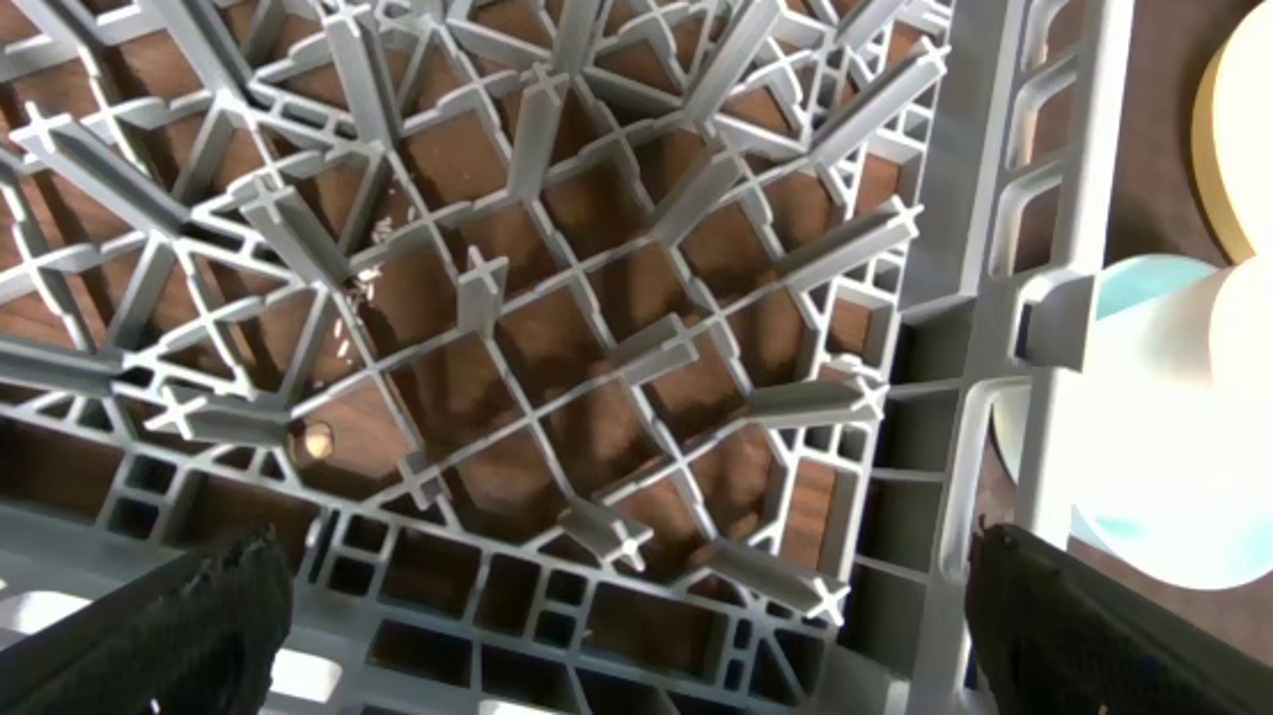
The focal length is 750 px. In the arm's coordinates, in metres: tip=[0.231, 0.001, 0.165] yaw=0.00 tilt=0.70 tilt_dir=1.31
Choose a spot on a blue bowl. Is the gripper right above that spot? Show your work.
Blue bowl: at (1134, 509)
Where the gripper would land: (514, 504)
Offset right in the picture ≈ 0.231 m
Offset up in the picture ≈ -0.003 m
Picture right, in the arm's axes = (cos(yaw), sin(yaw)) = (cos(0.00), sin(0.00)) = (1.000, 0.000)
Picture up, in the arm's axes = (-sin(yaw), cos(yaw)) = (0.000, 1.000)
Move = offset right × picture right + offset up × picture up = 0.231 × (1.000, 0.000) + (-0.003) × (0.000, 1.000) = (0.231, -0.003) m
Goal = tip + move = (0.231, 0.001) + (0.231, -0.003) = (0.462, -0.002) m
Length of the move = √(0.231² + (-0.003)²) = 0.231 m
Lined up (within 0.02 m)? 0.231 ≥ 0.02, so no
